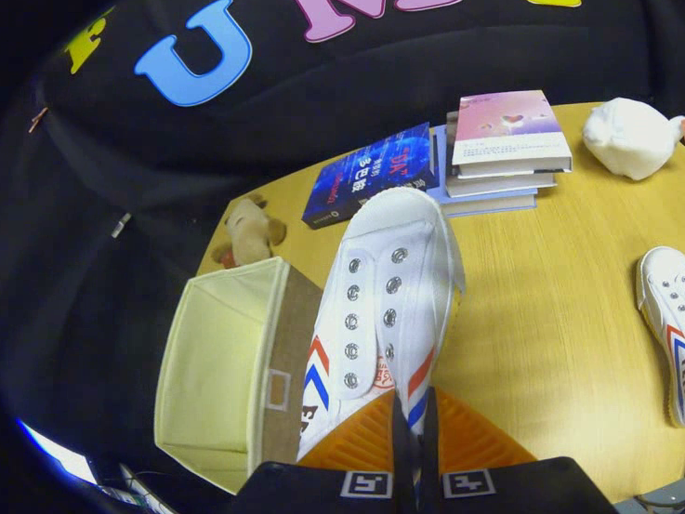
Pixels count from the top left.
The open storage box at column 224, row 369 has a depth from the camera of 0.402 metres.
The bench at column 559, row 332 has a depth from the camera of 0.262 metres.
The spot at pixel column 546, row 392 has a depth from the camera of 0.234 metres.
